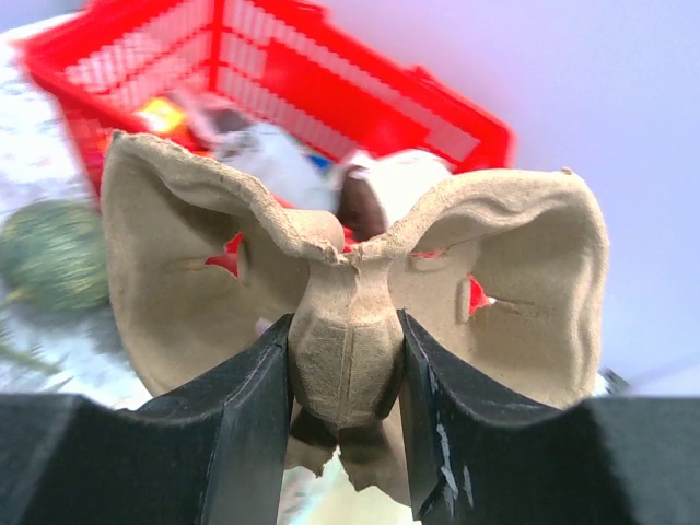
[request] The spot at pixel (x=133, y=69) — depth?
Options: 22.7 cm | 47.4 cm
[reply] 47.4 cm
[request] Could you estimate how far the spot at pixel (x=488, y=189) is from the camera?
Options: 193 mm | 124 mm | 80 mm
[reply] 124 mm
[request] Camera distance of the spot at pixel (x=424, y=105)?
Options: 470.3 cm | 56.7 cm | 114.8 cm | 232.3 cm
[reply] 56.7 cm
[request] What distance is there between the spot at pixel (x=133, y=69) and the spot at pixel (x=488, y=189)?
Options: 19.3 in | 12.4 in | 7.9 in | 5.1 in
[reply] 19.3 in
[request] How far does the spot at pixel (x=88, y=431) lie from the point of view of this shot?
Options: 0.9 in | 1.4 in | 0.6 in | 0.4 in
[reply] 1.4 in
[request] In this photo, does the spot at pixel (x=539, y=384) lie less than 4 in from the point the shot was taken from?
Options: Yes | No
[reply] No
